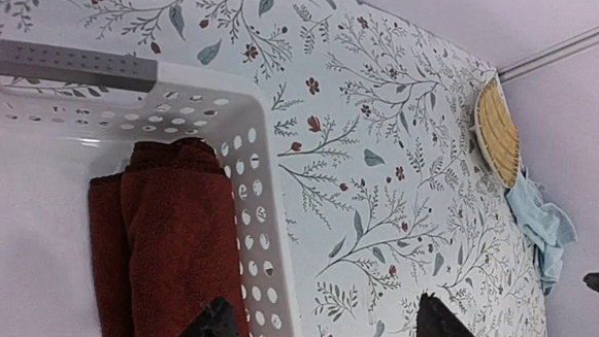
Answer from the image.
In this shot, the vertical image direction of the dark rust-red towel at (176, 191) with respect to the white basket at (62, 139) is down.
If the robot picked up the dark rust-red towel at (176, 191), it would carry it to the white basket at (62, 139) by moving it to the left in the frame.
